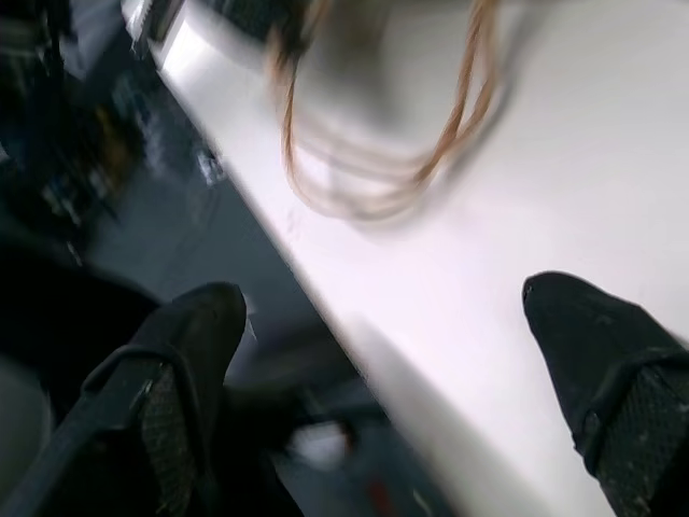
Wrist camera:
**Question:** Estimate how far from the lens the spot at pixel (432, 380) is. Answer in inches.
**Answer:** 5.0 inches

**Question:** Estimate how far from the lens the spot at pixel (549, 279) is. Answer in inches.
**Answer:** 3.7 inches

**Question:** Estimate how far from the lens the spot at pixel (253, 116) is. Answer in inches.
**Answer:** 9.7 inches

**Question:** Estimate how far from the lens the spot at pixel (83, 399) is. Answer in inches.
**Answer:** 2.4 inches

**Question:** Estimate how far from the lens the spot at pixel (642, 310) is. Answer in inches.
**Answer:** 2.9 inches

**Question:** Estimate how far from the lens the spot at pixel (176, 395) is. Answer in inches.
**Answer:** 2.6 inches

